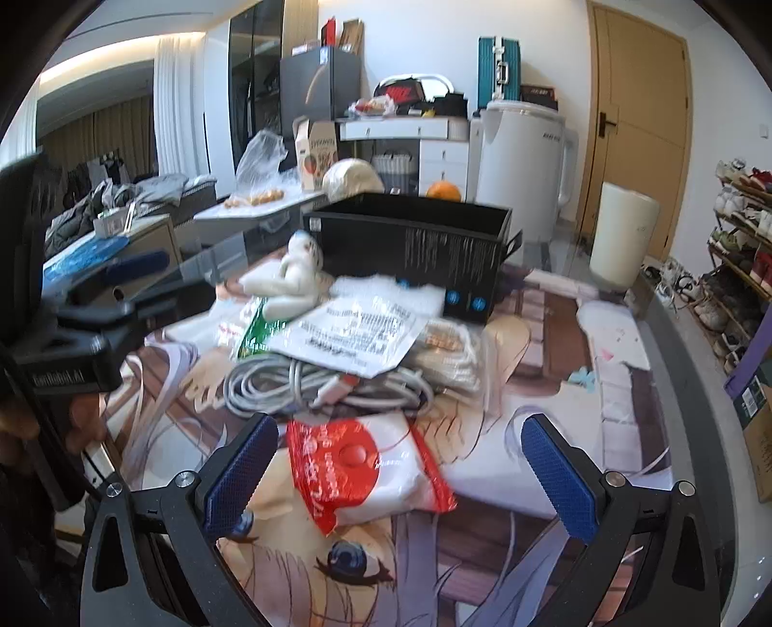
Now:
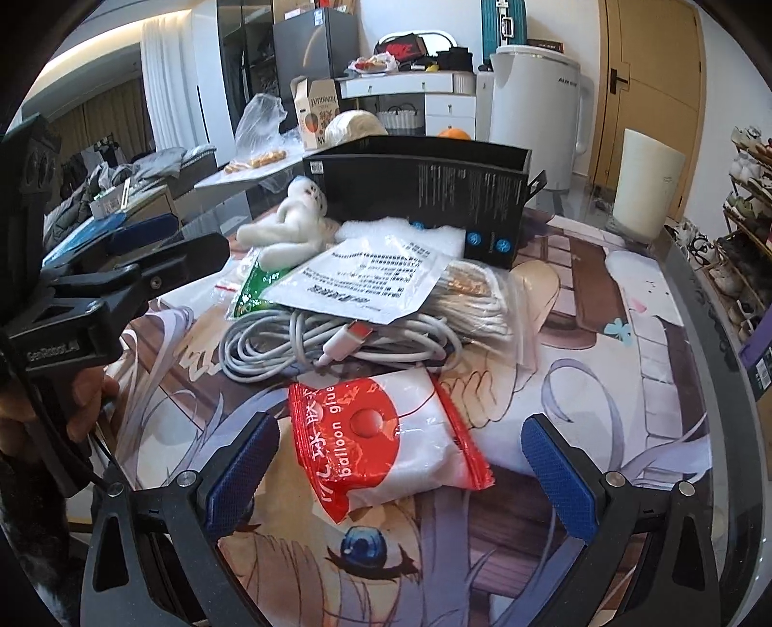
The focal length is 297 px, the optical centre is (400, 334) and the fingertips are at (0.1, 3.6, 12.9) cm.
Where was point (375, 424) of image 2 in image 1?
[359, 456]
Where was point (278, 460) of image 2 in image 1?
[276, 484]
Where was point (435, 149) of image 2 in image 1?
[422, 211]
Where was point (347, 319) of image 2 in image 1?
[339, 370]
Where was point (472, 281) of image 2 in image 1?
[447, 338]
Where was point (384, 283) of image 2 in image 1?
[370, 340]
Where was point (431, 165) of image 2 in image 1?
[417, 229]
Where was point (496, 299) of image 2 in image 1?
[467, 354]
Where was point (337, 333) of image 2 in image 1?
[330, 382]
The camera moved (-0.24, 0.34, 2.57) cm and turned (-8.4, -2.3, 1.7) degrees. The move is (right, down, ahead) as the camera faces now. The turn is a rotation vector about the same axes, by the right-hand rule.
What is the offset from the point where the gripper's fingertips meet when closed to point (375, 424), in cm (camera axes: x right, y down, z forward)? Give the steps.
Match in image 1: (359, 456)
Lens distortion: too large to triangulate
Depth by eye ≈ 10.2 cm
Right of the camera = (x − centre x) × depth ÷ focal length = (375 − 400) × 10.2 ÷ 297 = -0.9 cm
Down from the camera = (y − centre y) × depth ÷ focal length = (424 − 334) × 10.2 ÷ 297 = 3.1 cm
From the fingertips = (right, down, depth) − fingertips = (-0.9, 3.1, 10.2) − (0.1, 3.6, 12.9) = (-1.0, -0.5, -2.7) cm
Between the fingers? maybe
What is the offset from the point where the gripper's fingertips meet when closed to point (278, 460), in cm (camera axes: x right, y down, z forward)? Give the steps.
Match in image 1: (276, 484)
Lens distortion: too large to triangulate
Depth by eye ≈ 11.2 cm
Right of the camera ≈ -5.3 cm
Down from the camera ≈ 5.4 cm
From the fingertips = (right, down, depth) − fingertips = (-5.3, 5.4, 11.2) − (0.1, 3.6, 12.9) = (-5.4, 1.8, -1.7) cm
Between the fingers? no
